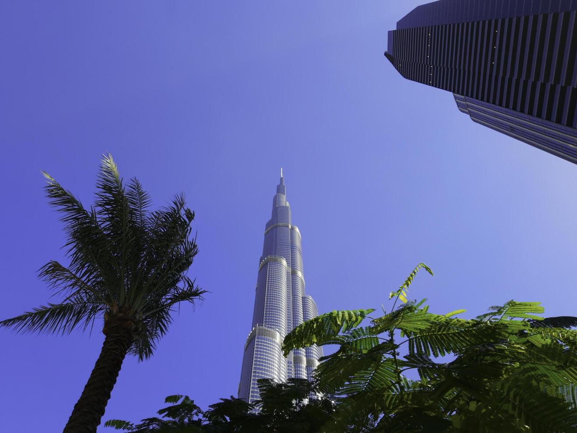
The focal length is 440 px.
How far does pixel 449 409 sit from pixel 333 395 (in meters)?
1.52

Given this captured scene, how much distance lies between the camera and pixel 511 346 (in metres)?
4.78

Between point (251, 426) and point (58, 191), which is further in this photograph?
point (58, 191)

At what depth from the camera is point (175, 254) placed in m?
13.8

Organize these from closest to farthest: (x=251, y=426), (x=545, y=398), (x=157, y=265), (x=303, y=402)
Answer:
1. (x=545, y=398)
2. (x=251, y=426)
3. (x=303, y=402)
4. (x=157, y=265)

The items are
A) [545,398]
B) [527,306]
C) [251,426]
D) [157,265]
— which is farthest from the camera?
[157,265]

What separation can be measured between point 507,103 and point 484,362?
176 feet

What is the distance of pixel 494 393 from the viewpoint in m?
3.97

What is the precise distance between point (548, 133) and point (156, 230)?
223 ft

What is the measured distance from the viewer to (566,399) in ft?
15.6

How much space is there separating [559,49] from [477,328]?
3771cm

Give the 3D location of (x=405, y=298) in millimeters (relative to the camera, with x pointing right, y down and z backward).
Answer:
(1499, 1057, -5729)

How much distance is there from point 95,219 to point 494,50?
162ft

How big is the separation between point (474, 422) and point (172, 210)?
38.9ft

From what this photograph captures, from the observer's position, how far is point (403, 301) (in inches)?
225

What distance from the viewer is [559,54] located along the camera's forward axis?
34.8 meters

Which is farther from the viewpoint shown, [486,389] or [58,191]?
[58,191]

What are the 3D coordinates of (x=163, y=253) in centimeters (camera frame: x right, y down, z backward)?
(-382, 112, -1349)

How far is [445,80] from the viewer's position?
75046 millimetres

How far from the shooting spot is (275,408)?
709 cm

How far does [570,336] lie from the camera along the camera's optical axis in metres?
5.36

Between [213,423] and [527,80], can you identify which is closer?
[213,423]

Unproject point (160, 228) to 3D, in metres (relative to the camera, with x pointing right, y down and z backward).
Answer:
(-3.99, 0.38, -13.86)
